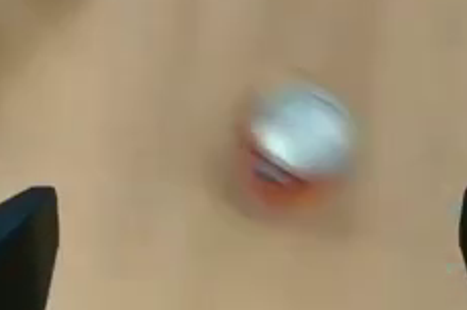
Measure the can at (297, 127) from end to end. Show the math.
Actual span ≈ 7.3 cm
Opposite edges: (297, 84), (297, 204)
Apparent span = 204 − 84 = 120 px
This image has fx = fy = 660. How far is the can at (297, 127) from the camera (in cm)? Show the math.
Distance from the camera = focal length × actual span ÷ apparent span = 660 × 7.3 ÷ 120 = 40.1 cm
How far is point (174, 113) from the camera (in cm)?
49.9
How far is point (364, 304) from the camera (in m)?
0.460
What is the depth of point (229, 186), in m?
0.483
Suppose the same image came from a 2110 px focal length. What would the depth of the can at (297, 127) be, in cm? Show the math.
Distance from the camera = focal length × actual span ÷ apparent span = 2110 × 7.3 ÷ 120 = 128.4 cm
